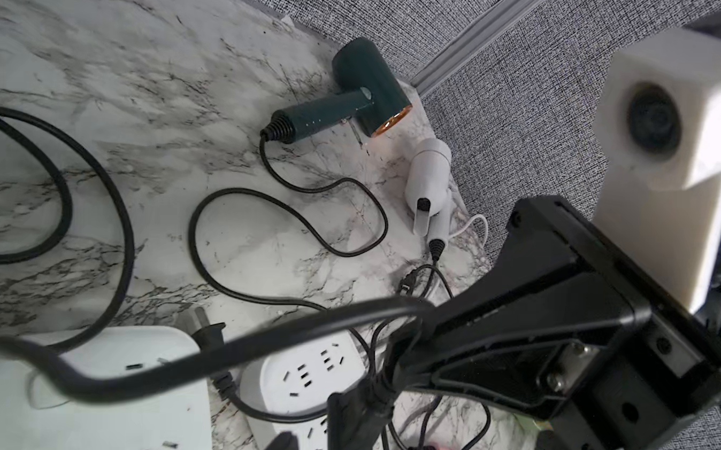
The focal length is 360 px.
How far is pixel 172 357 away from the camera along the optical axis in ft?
0.72

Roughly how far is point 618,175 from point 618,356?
0.06 meters

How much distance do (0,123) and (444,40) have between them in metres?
0.70

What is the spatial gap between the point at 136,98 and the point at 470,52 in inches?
25.79

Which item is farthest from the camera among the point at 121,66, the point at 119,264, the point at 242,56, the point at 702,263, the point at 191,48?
the point at 242,56

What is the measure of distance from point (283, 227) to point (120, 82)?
0.16 meters

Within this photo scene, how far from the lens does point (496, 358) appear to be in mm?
126

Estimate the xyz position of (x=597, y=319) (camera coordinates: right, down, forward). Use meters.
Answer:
(0.072, 0.027, 0.099)

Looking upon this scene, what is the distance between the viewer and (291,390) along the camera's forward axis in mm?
259

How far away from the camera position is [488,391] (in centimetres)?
12.0

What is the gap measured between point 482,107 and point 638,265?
703 mm

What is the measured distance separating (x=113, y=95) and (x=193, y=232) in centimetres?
10.8

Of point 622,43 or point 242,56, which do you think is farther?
point 622,43

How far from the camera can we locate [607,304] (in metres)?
0.10

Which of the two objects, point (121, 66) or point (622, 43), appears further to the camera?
point (622, 43)

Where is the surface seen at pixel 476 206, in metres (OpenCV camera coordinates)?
(0.260, -0.038, 0.767)

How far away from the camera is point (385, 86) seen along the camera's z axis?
49.6cm

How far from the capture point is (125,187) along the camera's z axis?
272mm

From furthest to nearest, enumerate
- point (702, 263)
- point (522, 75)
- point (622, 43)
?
point (522, 75), point (622, 43), point (702, 263)

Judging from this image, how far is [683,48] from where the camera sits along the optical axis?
8.1 centimetres

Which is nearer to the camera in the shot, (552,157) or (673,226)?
(673,226)

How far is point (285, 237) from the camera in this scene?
1.158ft

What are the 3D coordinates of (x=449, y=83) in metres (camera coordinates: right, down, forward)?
(0.203, -0.292, 0.793)
